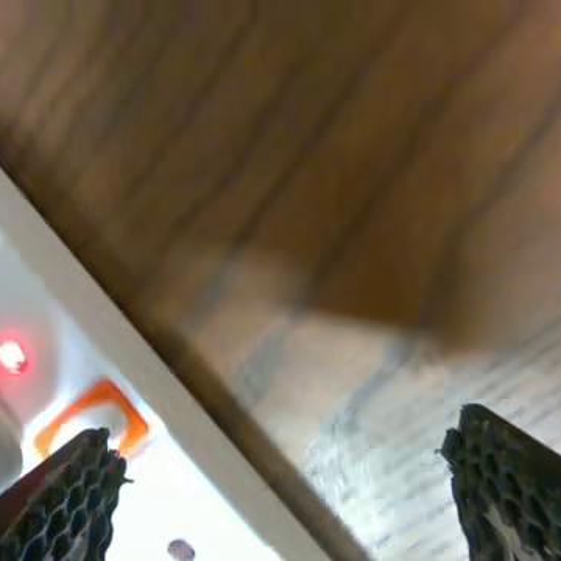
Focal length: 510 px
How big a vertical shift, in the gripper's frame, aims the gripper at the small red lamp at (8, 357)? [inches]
up 0.4 inches
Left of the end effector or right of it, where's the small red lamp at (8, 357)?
left
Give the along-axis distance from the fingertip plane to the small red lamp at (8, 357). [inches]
about 0.7 inches
